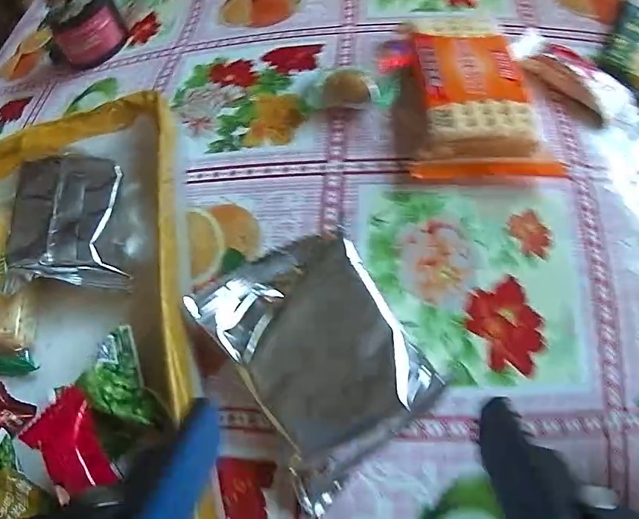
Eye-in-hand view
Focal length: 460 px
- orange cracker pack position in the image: (471, 97)
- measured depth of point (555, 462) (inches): 3
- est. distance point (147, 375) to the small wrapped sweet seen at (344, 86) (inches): 7
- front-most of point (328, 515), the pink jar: point (328, 515)
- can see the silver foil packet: yes
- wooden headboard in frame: no
